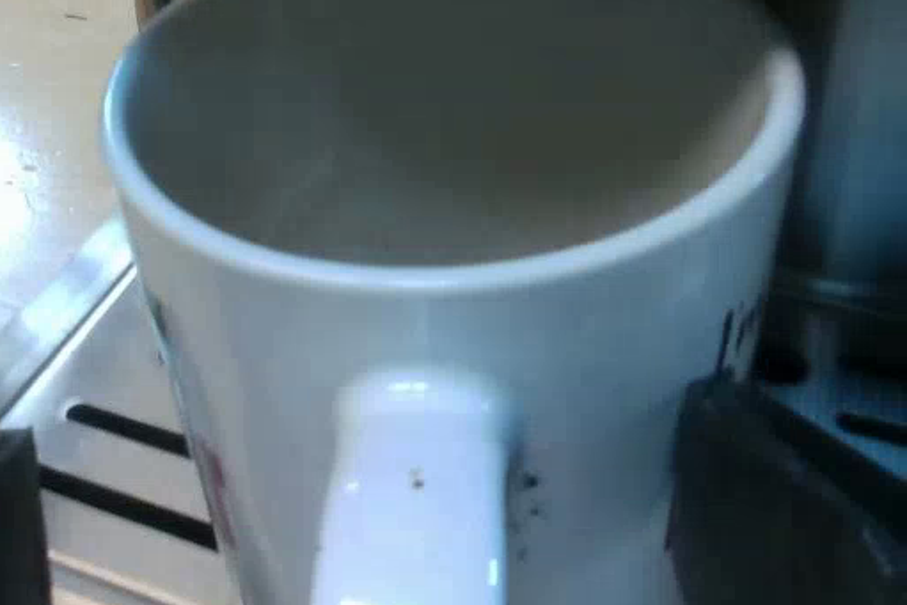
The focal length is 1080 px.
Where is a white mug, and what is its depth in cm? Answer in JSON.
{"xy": [451, 176], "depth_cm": 17.2}
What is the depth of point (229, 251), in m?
0.107
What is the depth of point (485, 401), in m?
0.105
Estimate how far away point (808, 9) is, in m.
0.179
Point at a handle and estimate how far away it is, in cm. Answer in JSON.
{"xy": [412, 536], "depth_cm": 9.4}
